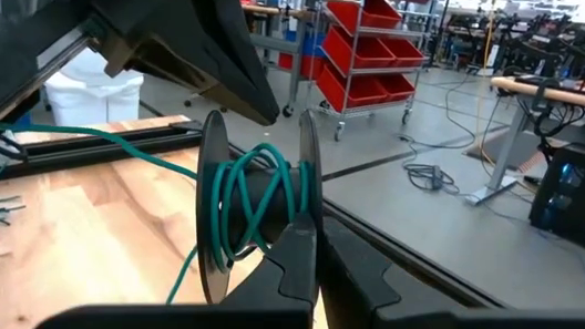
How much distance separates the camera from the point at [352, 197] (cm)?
Around 219.5 cm
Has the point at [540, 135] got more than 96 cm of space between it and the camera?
Yep
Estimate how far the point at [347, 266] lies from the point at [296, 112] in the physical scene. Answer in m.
Around 3.600 m
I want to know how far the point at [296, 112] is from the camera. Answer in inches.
Around 142.9 in
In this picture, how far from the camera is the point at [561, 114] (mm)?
Around 2057 mm
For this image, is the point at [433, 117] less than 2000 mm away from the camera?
Nope
